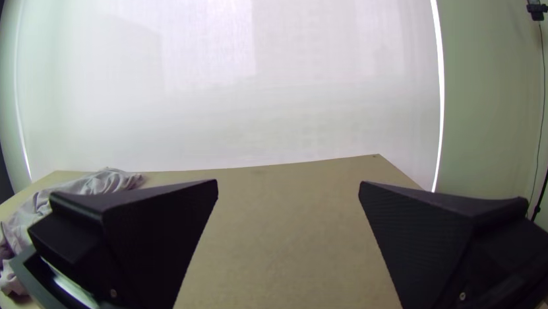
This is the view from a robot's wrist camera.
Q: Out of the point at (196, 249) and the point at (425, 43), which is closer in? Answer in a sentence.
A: The point at (196, 249) is closest.
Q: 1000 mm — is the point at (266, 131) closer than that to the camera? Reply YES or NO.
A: YES
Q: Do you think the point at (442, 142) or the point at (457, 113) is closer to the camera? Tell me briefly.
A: The point at (457, 113), I think.
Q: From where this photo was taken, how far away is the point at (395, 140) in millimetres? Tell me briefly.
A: 590 mm, roughly.
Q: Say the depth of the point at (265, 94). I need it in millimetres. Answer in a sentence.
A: I'd say 554 mm.
